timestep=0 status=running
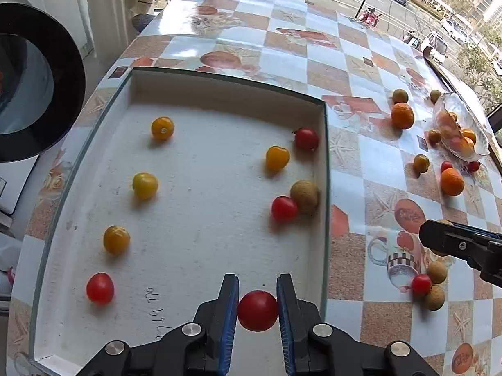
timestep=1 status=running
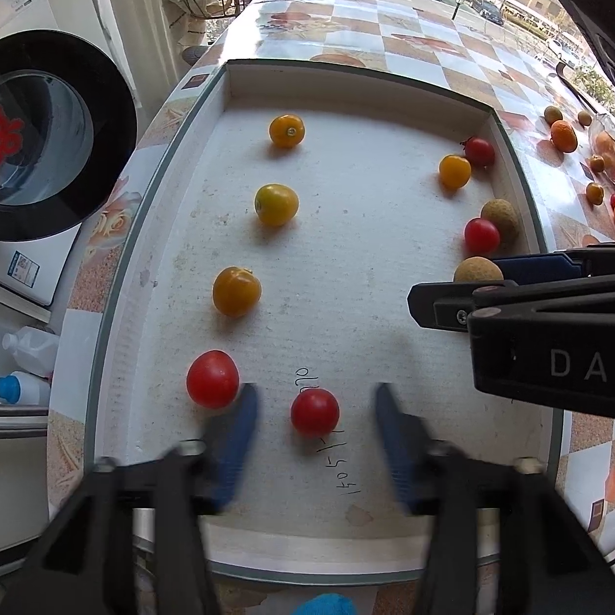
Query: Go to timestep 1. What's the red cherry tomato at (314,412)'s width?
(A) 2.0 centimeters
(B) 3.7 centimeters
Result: (A)
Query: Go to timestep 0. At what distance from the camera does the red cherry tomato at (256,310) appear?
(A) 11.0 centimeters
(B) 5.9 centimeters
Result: (A)
